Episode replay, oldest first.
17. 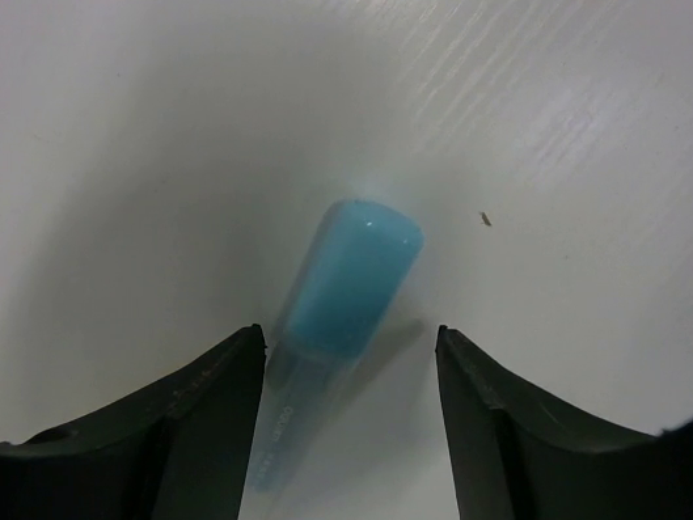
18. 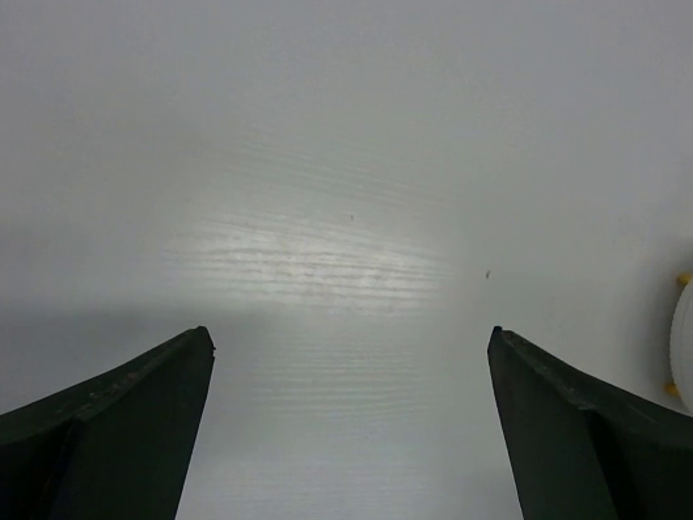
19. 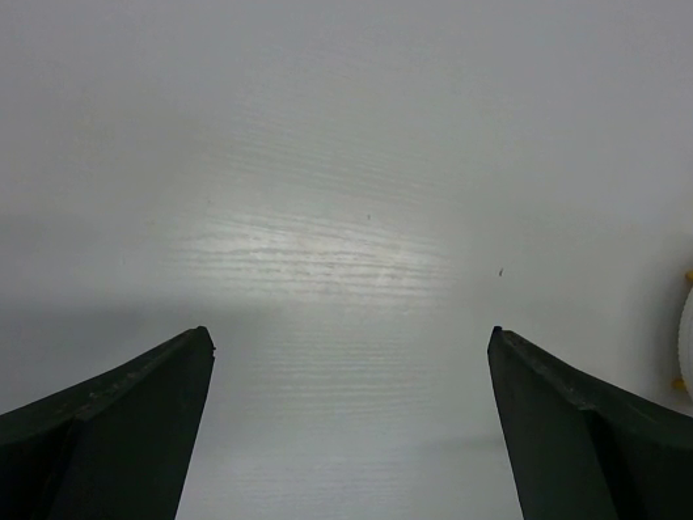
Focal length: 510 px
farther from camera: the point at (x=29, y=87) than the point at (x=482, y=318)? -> no
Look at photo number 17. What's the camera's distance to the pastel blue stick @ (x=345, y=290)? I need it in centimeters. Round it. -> 13 centimetres
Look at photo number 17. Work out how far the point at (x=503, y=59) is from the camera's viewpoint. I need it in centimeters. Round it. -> 13 centimetres
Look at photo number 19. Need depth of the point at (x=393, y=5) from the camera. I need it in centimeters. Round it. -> 30 centimetres
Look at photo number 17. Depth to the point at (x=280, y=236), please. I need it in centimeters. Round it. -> 14 centimetres
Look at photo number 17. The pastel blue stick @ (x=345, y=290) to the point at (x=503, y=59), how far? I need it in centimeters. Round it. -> 7 centimetres
